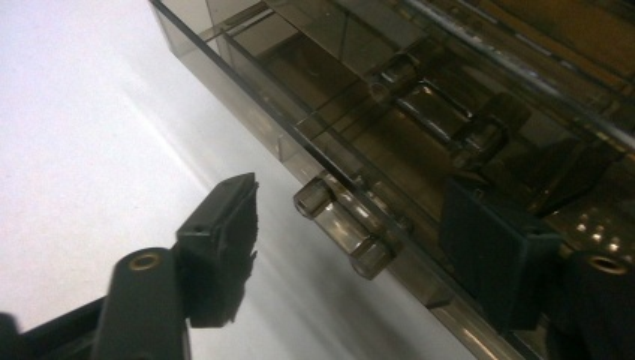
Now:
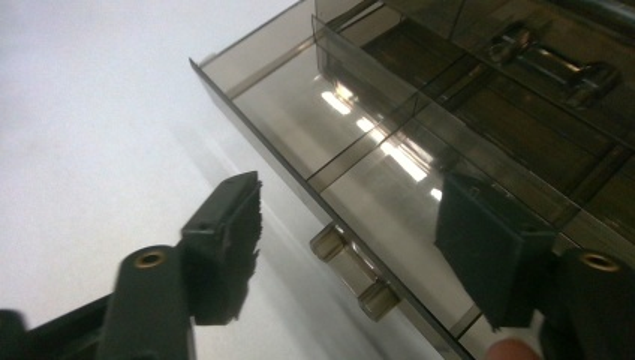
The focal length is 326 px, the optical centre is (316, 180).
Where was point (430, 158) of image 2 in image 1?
hidden
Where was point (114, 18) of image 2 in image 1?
out of view
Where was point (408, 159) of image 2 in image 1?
hidden
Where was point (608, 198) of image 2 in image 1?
hidden
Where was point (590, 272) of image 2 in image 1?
on the gripper
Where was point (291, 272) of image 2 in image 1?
hidden
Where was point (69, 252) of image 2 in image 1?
out of view
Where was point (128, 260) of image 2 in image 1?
on the gripper
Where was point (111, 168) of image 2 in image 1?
out of view
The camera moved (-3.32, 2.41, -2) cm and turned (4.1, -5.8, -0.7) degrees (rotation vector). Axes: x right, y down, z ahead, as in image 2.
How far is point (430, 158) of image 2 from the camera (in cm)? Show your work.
Match in image 1: hidden, so can't triangulate
Depth: about 17.7 cm
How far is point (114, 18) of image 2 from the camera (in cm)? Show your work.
Match in image 1: out of view, so can't triangulate
Depth: about 26.1 cm
